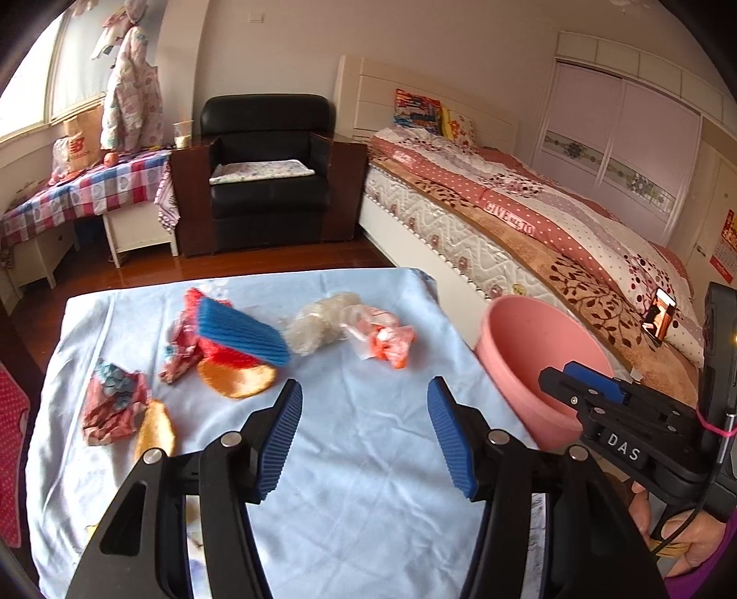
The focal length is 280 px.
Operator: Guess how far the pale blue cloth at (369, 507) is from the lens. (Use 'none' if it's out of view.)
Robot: 178 mm
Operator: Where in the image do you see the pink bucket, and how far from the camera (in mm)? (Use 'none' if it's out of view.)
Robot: (520, 350), 423 mm
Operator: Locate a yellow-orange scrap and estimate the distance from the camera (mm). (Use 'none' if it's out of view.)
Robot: (155, 431), 174 mm
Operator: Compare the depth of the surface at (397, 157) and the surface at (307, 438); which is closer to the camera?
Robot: the surface at (307, 438)
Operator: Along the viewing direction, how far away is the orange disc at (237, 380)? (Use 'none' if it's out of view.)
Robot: 238 mm
